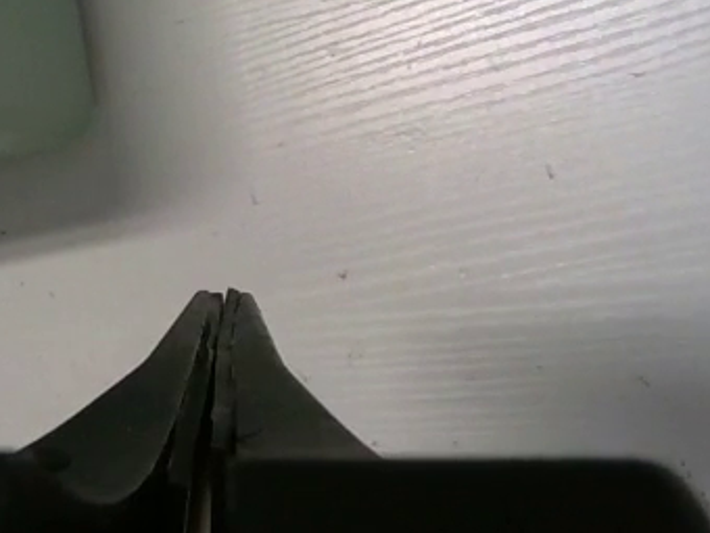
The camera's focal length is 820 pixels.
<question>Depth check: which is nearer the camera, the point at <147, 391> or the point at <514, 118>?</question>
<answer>The point at <147, 391>.</answer>
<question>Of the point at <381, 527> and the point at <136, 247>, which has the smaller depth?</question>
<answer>The point at <381, 527>.</answer>
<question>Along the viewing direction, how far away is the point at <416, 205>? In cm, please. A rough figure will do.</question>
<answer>~27 cm.</answer>
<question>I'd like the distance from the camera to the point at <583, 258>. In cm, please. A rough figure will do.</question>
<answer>~25 cm.</answer>
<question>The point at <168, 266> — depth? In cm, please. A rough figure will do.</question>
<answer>~30 cm.</answer>
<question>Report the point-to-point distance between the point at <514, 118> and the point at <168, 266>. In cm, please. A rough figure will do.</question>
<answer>~14 cm.</answer>
